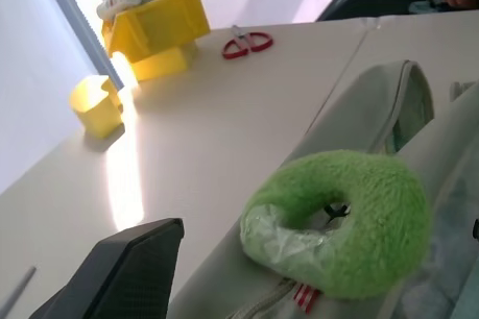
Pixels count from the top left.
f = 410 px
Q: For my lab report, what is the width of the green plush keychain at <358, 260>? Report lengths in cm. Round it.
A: 6 cm.
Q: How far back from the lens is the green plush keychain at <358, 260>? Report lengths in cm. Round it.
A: 11 cm.
